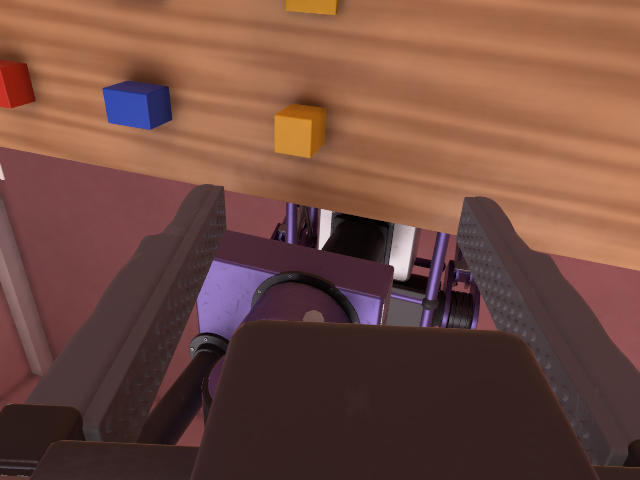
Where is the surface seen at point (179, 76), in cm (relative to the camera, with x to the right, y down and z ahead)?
(-19.9, -23.2, 68.5)

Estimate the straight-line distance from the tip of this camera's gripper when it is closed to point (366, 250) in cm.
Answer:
66.4

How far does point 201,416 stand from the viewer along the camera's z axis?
92.14 inches

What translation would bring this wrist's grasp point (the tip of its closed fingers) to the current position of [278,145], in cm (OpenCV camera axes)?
(-6.1, -11.1, 45.1)

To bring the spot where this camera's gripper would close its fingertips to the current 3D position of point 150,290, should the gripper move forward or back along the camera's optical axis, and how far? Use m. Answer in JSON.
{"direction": "back", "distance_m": 0.060}

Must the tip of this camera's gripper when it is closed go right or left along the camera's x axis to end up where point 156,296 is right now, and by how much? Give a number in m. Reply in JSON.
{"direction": "left", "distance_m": 0.044}

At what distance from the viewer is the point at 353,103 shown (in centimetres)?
62.4

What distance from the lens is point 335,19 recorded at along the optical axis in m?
0.58

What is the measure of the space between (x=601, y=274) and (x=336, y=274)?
1.10 metres

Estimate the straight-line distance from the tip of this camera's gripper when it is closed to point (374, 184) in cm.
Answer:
50.9

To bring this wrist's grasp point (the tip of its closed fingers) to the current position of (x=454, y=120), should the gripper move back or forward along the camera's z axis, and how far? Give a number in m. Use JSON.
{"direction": "forward", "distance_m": 0.425}

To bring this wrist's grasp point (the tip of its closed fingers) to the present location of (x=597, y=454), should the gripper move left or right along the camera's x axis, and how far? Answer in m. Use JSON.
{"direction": "right", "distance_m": 0.038}

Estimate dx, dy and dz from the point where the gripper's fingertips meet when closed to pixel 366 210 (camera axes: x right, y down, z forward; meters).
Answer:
(0.059, -0.033, 0.523)

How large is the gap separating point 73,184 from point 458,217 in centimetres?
170.8

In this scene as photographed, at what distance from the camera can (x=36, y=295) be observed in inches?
91.47

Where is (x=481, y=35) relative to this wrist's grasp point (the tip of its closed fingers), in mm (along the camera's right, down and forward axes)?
(173, -219, 373)

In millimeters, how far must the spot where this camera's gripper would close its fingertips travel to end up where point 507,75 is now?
470

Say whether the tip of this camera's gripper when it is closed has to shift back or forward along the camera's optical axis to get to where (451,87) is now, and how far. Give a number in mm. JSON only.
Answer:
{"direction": "forward", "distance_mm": 409}

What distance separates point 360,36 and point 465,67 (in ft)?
0.43

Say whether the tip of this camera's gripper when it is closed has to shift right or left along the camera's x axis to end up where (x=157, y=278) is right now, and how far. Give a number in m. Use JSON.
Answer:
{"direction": "left", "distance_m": 0.046}
